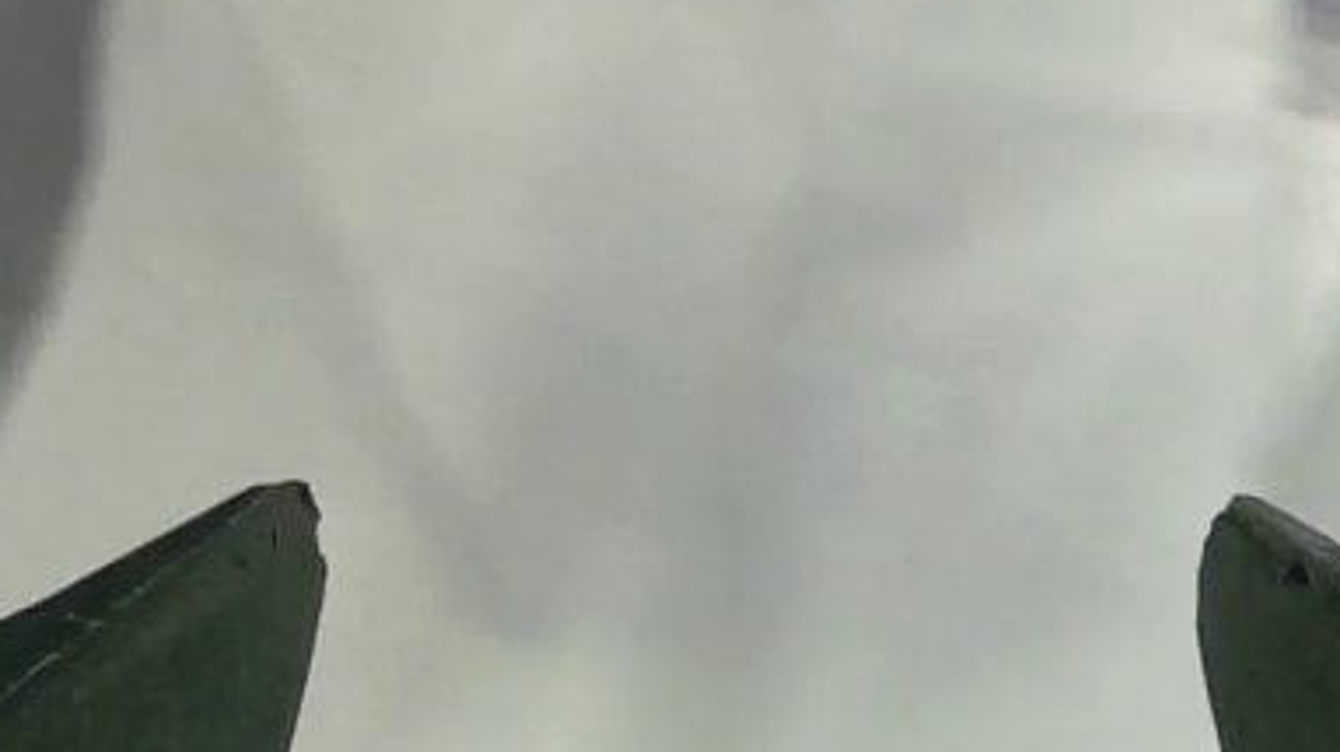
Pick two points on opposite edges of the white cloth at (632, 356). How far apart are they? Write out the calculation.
Actual size ≈ 24.7 cm
Edge pixels: (69, 247), (1250, 477)
Size in the image = √((1250 − 69)² + (477 − 247)²) = 1203 px
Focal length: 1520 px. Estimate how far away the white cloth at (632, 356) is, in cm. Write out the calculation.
Distance from the camera = focal length × actual size / size in the image = 1520 × 24.7 / 1203 = 31.2 cm
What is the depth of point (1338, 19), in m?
0.438
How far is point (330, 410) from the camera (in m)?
0.312
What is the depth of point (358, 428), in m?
0.311
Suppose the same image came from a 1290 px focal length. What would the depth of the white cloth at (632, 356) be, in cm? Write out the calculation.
Distance from the camera = focal length × actual size / size in the image = 1290 × 24.7 / 1203 = 26.5 cm
